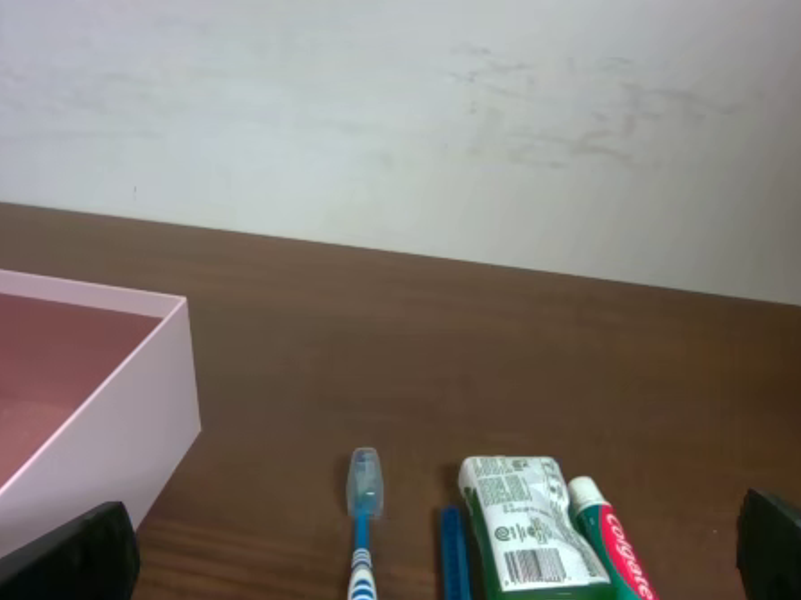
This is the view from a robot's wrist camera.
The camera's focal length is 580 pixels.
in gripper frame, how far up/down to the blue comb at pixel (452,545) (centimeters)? Down 15.1 cm
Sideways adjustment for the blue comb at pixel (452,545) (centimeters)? Right 1.8 cm
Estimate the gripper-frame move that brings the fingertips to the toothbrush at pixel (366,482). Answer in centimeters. Left 2.6 cm / down 13.2 cm / forward 16.9 cm
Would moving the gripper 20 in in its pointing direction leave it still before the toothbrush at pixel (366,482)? No
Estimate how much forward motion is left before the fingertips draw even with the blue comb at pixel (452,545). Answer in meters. 0.145 m
